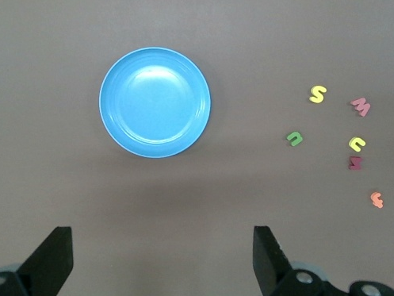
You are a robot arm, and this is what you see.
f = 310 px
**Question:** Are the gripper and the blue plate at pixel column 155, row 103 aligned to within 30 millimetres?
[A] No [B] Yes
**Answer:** [A]

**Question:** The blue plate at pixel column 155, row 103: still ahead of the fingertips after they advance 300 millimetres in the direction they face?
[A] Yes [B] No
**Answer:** [A]

